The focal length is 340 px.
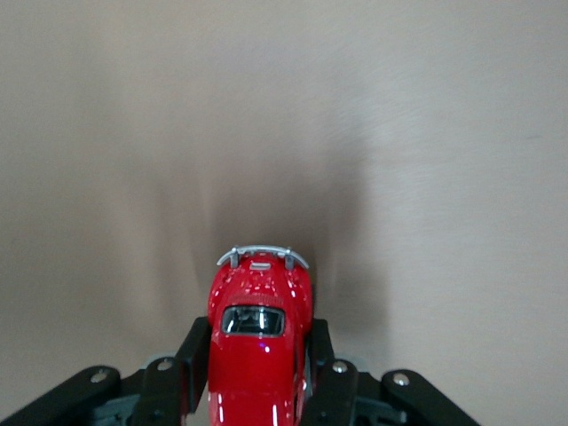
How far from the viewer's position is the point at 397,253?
15.3 centimetres

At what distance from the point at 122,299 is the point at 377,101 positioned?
153 mm

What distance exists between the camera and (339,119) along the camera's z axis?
148 millimetres

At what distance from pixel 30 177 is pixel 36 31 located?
0.223 ft

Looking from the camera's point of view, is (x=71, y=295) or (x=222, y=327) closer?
(x=222, y=327)

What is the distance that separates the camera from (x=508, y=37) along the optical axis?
0.137 m

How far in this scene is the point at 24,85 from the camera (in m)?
0.162

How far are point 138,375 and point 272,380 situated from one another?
46 mm

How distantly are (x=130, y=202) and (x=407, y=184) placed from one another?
12.8 centimetres

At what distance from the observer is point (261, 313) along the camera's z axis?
0.130 meters

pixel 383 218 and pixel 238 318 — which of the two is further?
pixel 383 218

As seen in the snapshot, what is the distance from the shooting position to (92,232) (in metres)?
0.168

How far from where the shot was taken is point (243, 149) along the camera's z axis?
0.506ft

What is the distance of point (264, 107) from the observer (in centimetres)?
15.1

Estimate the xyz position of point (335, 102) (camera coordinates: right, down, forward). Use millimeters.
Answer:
(21, -48, 147)

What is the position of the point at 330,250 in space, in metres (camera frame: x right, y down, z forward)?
(0.020, 0.016, 0.156)

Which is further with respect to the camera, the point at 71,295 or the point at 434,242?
the point at 71,295

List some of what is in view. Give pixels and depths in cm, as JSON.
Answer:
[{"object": "red beetle toy", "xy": [260, 343], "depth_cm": 12.5}]
